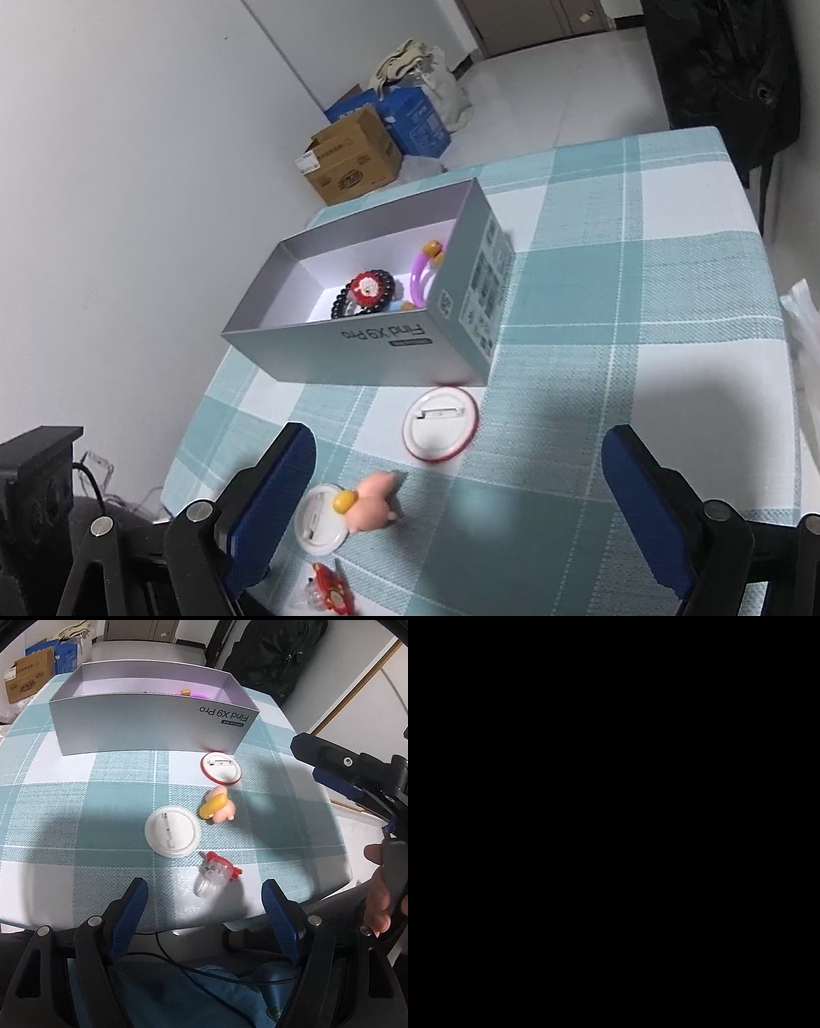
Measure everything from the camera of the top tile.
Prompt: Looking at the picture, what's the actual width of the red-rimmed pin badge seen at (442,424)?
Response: about 42 mm

